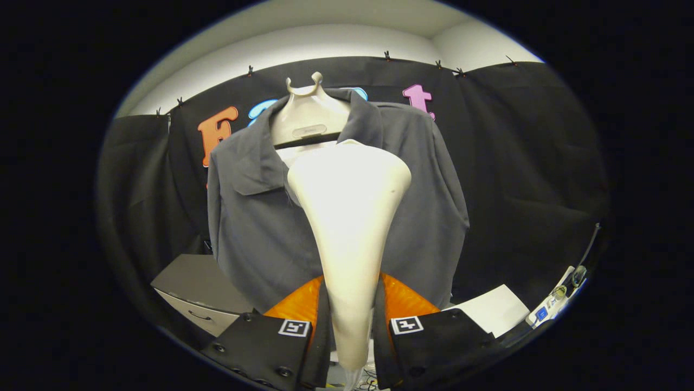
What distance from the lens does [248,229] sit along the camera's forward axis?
23.6 centimetres

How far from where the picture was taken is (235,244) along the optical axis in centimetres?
23.6

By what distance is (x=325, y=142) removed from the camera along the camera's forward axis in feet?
0.815

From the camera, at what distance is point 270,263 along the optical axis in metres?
0.241

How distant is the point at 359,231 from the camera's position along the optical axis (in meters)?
0.111

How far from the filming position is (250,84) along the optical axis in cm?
65.6

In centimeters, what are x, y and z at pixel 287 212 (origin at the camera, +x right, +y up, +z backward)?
(-9.3, -2.1, -23.9)

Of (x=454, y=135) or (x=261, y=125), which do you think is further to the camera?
(x=454, y=135)

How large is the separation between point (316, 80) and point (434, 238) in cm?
35.4

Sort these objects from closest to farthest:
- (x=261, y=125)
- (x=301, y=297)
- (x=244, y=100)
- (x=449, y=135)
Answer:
(x=301, y=297), (x=261, y=125), (x=244, y=100), (x=449, y=135)

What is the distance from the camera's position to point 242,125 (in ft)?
2.376

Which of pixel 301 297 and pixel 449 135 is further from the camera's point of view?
pixel 449 135

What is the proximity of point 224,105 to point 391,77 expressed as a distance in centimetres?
101.7

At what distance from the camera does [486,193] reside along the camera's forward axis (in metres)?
0.944

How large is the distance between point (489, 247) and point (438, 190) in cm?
121.1

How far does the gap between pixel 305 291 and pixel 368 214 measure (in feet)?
0.250

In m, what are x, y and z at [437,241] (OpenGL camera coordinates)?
(0.142, -0.082, -0.257)

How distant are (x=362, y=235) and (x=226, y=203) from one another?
246 mm

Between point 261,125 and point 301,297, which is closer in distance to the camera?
point 301,297

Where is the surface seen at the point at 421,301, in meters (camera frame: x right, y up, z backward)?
(0.042, -0.072, -0.083)

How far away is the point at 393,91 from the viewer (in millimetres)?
813

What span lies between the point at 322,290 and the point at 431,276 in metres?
0.239

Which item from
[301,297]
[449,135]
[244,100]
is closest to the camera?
[301,297]
